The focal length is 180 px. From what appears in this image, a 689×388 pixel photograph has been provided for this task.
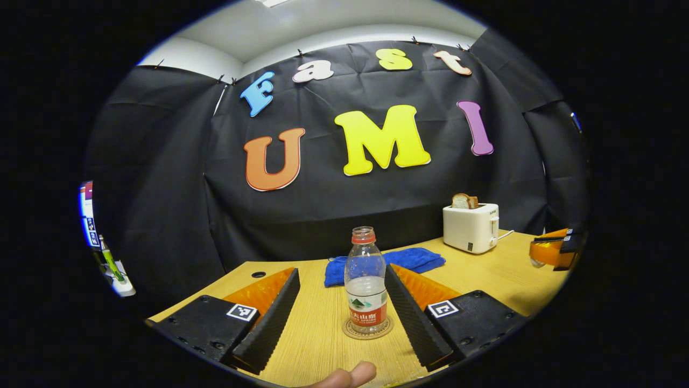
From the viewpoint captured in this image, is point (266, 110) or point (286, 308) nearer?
point (286, 308)

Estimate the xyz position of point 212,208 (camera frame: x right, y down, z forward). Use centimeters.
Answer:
(-62.4, 5.4, 64.7)

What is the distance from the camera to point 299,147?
648 mm

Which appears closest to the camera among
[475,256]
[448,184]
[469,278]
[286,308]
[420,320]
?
[420,320]

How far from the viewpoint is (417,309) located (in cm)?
7.3

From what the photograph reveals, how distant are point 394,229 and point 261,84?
3.566 feet

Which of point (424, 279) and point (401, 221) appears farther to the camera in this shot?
point (401, 221)

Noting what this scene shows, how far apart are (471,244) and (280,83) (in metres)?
1.159

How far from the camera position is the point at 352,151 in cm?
62.2

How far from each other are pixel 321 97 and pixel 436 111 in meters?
0.524

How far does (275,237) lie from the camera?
62.9cm

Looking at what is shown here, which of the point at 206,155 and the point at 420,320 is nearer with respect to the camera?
the point at 420,320

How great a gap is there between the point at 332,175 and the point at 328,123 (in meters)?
0.252

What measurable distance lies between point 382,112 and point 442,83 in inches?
16.82

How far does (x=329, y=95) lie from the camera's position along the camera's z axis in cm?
64.9

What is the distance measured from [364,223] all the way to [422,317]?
0.551 m

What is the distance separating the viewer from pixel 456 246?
18.12 inches

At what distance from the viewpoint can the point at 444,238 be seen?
53.8 centimetres

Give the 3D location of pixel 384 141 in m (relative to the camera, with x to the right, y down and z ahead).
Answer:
(0.156, -0.247, 0.614)

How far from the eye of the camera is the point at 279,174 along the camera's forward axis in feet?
2.106

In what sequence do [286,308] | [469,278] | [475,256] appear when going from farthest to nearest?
[475,256]
[469,278]
[286,308]

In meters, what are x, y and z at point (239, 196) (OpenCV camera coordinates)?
(-0.439, -0.009, 0.637)

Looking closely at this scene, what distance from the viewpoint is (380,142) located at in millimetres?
615
